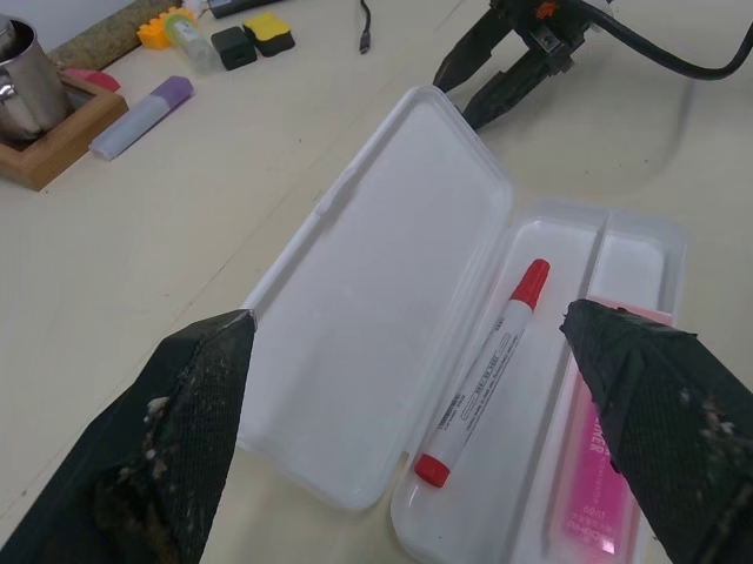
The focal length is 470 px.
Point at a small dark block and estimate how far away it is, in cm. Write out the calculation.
Location: (237, 52)
Endpoints: (219, 55), (249, 40)
Size in pixels = sqrt((249 - 219)**2 + (55 - 40)**2) = 34 px
Real size ~ 3.3 cm
Distance from the camera = focal length * real size / size in pixels = 470 * 3.3 / 34 = 45.6 cm
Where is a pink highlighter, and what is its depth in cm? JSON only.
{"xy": [594, 516], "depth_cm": 16.9}
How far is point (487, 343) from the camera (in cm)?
22.2
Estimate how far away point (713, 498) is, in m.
0.06
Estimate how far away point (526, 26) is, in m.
0.29
